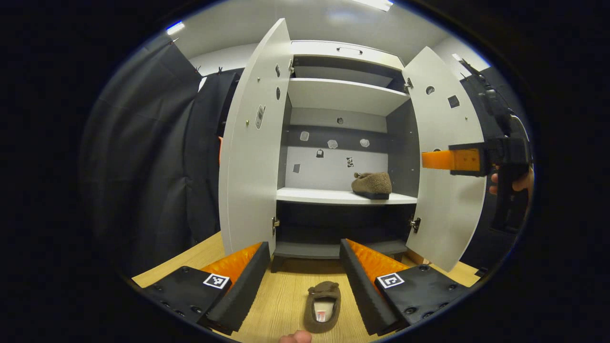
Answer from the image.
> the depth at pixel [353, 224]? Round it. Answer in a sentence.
The z-distance from the camera to pixel [353, 224] is 0.66 m.
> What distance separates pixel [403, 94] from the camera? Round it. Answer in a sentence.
From where the picture was taken, pixel [403, 94] is about 0.43 m away.
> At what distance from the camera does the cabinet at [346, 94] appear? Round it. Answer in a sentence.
The distance between the camera and the cabinet at [346, 94] comes out to 0.53 m.
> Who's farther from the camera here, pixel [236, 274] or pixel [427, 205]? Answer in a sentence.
Of pixel [236, 274] and pixel [427, 205], the more remote from the camera is pixel [427, 205].
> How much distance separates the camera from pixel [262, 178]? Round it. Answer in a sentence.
The depth of pixel [262, 178] is 0.31 m.
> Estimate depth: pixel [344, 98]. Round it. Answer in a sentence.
From where the picture was taken, pixel [344, 98] is about 0.57 m away.
